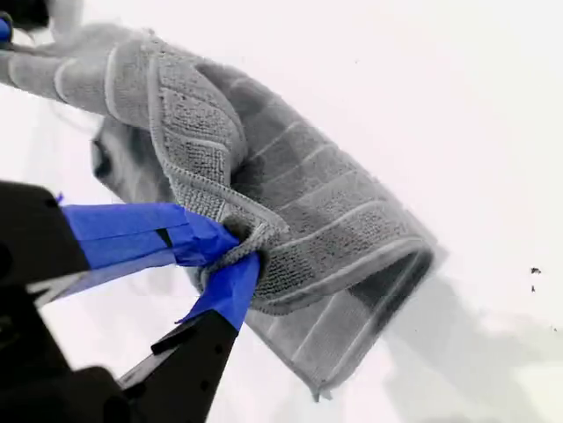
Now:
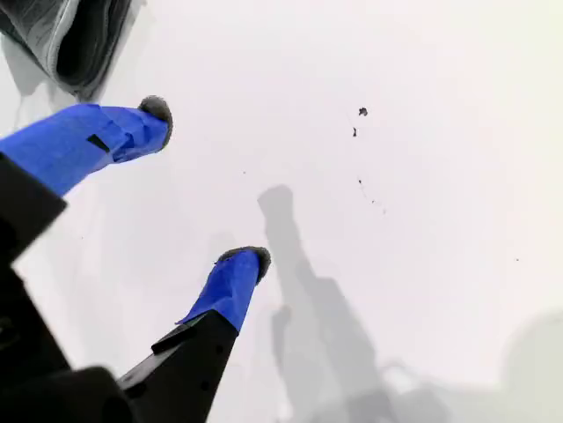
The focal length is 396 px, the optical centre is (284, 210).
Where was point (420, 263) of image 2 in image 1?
out of view
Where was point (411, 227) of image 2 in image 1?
out of view
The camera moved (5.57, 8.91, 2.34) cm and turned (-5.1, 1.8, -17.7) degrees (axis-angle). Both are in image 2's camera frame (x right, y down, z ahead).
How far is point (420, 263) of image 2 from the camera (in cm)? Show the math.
Same point in image 1: out of view, so can't triangulate
Depth: about 15.2 cm
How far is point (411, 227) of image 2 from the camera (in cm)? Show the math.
Same point in image 1: out of view, so can't triangulate
Depth: about 15.3 cm
